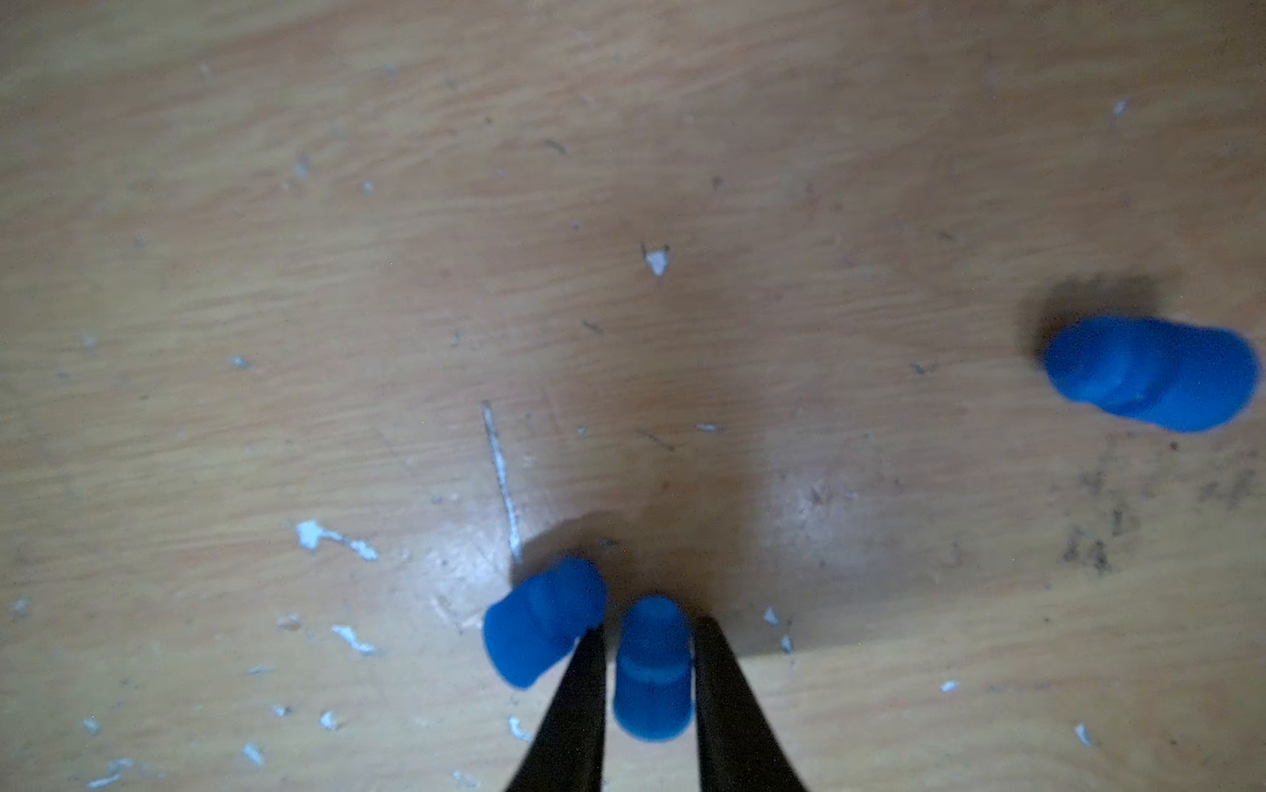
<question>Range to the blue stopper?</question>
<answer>3.1 in.</answer>
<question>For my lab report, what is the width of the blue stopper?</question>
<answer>0.6 in.</answer>
